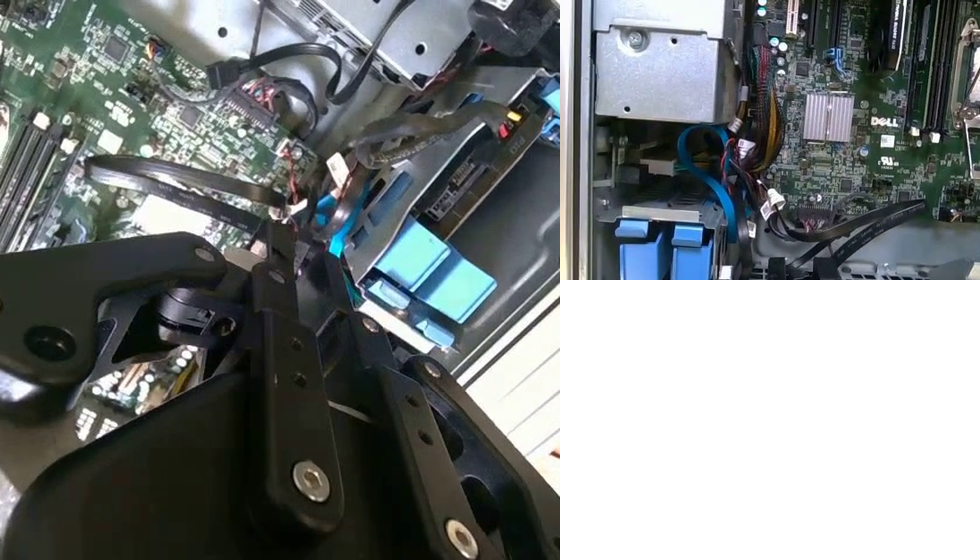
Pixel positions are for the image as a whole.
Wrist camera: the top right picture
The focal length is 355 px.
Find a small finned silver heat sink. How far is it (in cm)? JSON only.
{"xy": [830, 115], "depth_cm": 32.2}
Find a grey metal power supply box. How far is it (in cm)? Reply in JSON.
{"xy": [664, 32], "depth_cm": 17.9}
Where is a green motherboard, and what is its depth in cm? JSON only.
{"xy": [859, 148], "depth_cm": 33.1}
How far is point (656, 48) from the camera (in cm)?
18.0
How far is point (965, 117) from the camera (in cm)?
32.7
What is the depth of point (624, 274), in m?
0.203
